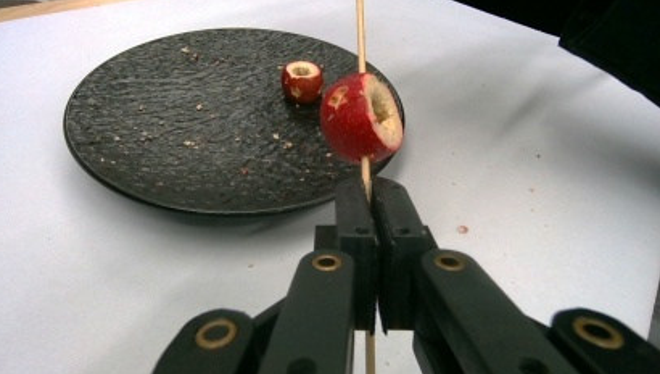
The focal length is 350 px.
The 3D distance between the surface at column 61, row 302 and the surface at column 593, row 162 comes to 33.6 cm.
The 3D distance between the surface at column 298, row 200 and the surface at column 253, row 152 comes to 5.5 cm.
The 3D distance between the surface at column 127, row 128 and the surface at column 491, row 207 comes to 22.4 cm.
